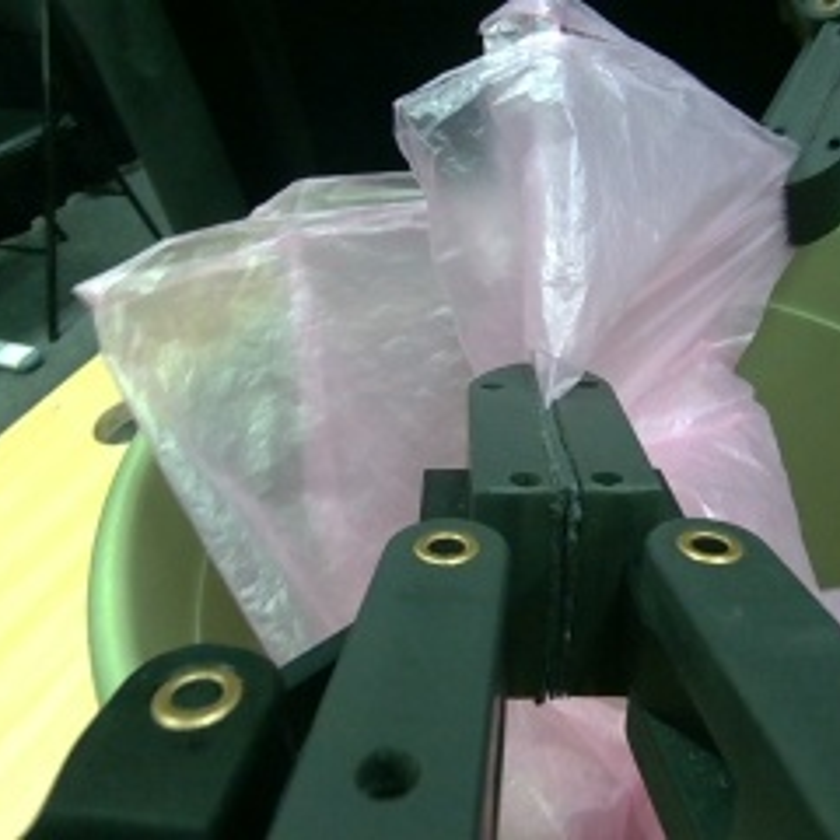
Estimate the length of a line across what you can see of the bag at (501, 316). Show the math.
Actual size ≈ 13.7 cm
Edge pixels: (114, 370), (776, 278)
Size in pixels = √((776 − 114)² + (370 − 278)²) = 668 px
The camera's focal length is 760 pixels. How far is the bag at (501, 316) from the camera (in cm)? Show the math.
Distance from the camera = focal length × actual size ÷ size in pixels = 760 × 13.7 ÷ 668 = 15.6 cm
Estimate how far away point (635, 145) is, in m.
0.13
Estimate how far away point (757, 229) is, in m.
0.15
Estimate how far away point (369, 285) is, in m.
0.15
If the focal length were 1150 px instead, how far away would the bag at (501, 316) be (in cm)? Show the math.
Distance from the camera = focal length × actual size ÷ size in pixels = 1150 × 13.7 ÷ 668 = 23.6 cm
